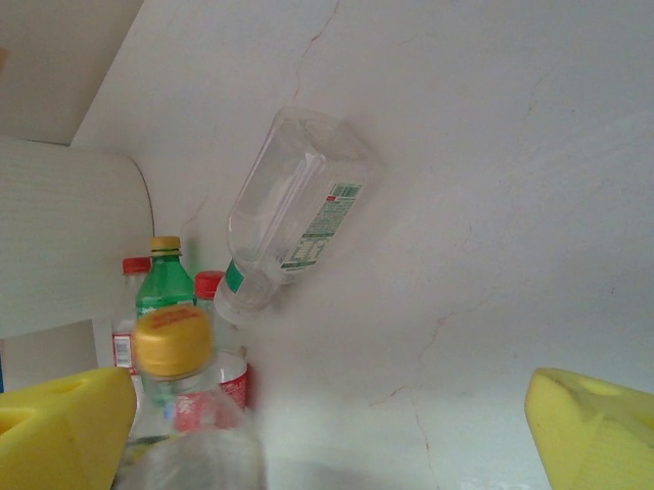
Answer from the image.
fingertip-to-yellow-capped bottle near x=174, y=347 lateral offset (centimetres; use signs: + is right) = -6.0
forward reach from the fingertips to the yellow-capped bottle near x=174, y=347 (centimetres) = 5.1
